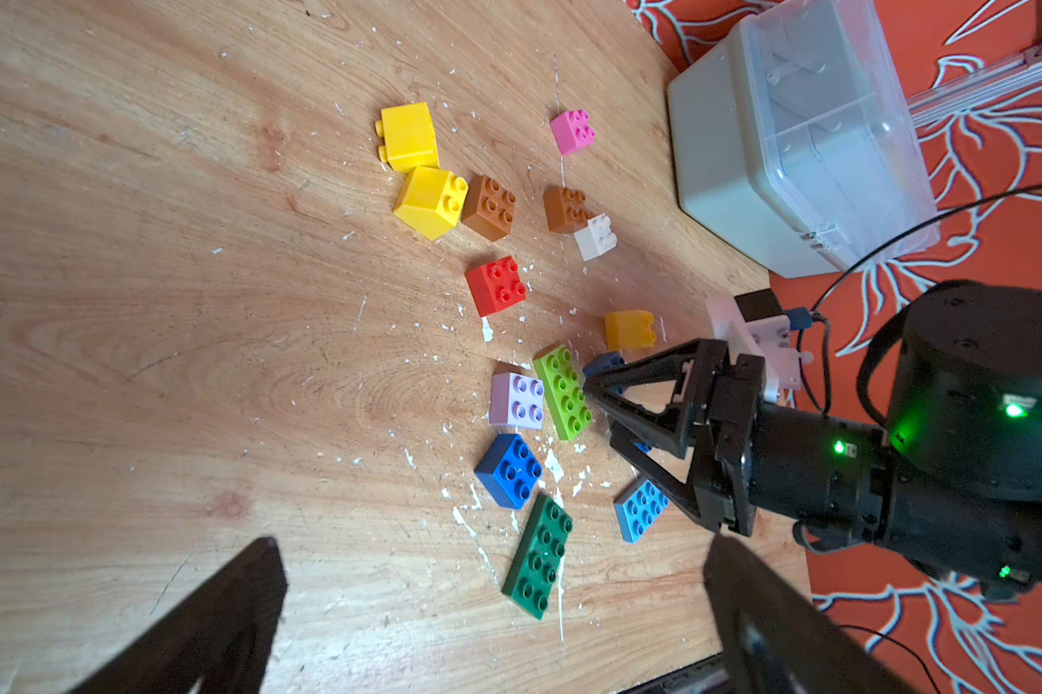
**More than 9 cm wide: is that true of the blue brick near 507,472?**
no

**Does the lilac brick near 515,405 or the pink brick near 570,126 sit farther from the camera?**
I think the pink brick.

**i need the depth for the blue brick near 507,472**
Maybe 0.270 m.

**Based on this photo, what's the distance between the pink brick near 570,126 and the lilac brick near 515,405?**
Looks like 0.249 m.

